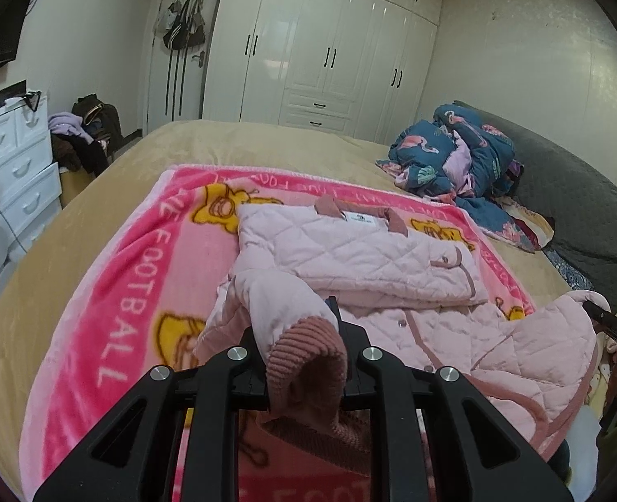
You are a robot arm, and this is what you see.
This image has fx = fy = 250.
Prompt: What distance is the spot at pixel column 379, row 82 from the camera at? In m, please. Format: JSON
Response: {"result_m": 2.251}

Prompt: i need the depth for the spot at pixel column 312, row 377
In m, please. Format: JSON
Response: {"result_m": 0.069}

Prompt: Say the depth of the spot at pixel column 362, row 336. In m, please. Format: JSON
Response: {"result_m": 0.089}

Prompt: Which one's further back, the spot at pixel column 262, row 104 or the spot at pixel column 433, row 304? Format: JSON
Response: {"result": "spot at pixel column 262, row 104"}

Prompt: What is the distance between the camera and the spot at pixel column 169, row 114? In m, please. Format: JSON
Response: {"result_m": 2.430}

Prompt: So how far away from us is the spot at pixel column 434, row 172 in this picture? In m, please. Format: JSON
Response: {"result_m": 0.947}

Prompt: Work out how far the spot at pixel column 434, row 172 is from the spot at pixel column 312, row 377. In m, please. Format: JSON
Response: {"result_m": 1.095}

